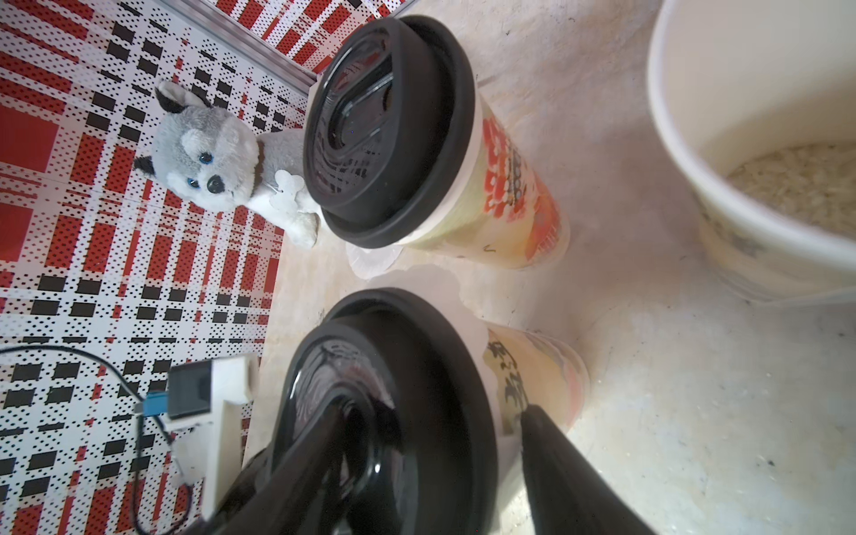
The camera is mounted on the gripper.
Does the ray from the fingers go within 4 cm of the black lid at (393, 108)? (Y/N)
N
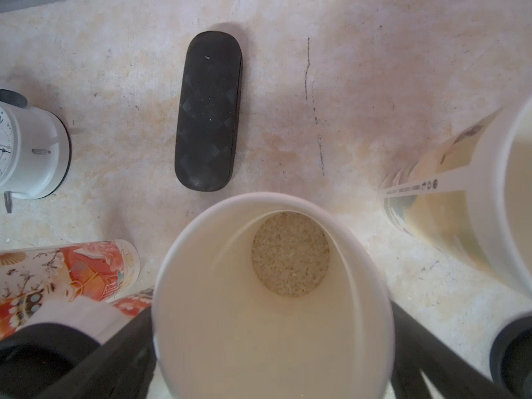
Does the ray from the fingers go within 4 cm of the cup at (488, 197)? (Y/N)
N
